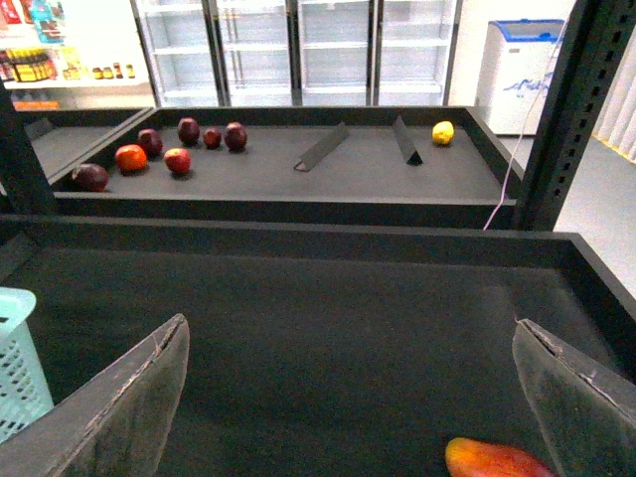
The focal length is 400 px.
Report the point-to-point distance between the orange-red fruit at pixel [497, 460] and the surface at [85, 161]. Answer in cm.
120.9

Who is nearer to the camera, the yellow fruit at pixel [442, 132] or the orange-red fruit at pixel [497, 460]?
orange-red fruit

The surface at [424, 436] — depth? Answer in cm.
49.6

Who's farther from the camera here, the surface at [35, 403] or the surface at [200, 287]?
surface at [200, 287]

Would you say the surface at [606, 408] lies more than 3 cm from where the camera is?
Yes

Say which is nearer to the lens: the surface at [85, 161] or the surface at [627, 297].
surface at [627, 297]

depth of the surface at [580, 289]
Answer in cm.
70.1

